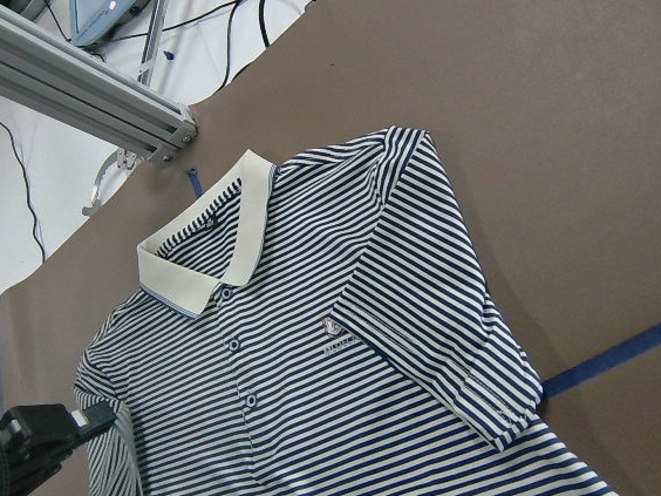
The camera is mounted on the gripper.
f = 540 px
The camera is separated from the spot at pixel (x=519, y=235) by 14.4 inches.
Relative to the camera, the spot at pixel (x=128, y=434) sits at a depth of 20.6 inches.
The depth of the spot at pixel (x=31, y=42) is 16.8 inches.
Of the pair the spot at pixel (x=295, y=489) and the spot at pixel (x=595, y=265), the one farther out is the spot at pixel (x=295, y=489).
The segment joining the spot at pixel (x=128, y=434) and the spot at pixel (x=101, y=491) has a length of 2.5 inches.
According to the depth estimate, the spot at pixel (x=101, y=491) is 20.7 inches from the camera.
